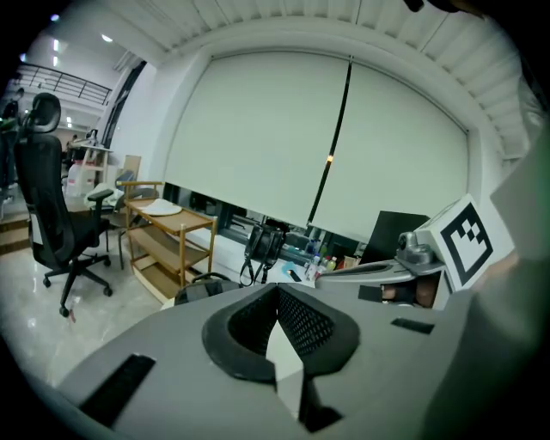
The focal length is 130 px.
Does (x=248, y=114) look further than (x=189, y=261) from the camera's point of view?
Yes

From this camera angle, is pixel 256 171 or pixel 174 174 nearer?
pixel 256 171

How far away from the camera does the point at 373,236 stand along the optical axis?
0.66 meters

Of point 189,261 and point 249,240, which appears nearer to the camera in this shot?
point 189,261

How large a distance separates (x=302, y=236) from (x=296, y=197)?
1.212 feet

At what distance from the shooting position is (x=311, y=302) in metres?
0.07

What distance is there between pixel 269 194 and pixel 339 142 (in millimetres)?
687

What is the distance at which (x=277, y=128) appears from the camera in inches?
36.27

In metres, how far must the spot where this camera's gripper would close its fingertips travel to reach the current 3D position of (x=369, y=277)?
0.08

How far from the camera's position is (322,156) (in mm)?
891

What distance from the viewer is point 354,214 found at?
90.2 cm

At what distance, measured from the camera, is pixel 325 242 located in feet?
3.59

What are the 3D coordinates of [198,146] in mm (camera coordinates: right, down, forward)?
(-776, -716, 1075)

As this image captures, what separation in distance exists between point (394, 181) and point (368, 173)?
242mm

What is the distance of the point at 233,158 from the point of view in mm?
1022

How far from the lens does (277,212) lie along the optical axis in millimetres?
1012

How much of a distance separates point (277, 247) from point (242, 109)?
4.078 ft

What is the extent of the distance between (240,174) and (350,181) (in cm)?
87.2

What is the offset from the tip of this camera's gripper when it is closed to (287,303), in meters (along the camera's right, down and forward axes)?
(0.000, 0.010, -0.023)

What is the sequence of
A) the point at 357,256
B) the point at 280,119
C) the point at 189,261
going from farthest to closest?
the point at 357,256, the point at 280,119, the point at 189,261

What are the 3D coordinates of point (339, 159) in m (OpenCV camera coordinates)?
(0.469, -0.446, 0.872)

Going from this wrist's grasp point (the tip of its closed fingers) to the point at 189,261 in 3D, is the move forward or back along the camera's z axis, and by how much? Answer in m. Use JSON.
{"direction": "forward", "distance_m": 0.501}

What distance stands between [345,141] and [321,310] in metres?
1.13

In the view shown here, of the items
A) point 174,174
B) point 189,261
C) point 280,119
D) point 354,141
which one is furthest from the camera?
point 174,174

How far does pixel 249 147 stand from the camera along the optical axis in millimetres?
984

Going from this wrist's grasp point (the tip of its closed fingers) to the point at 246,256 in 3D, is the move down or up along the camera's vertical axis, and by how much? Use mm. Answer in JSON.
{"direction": "down", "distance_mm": 237}

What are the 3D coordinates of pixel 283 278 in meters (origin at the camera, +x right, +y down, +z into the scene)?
(0.047, 0.427, 0.869)
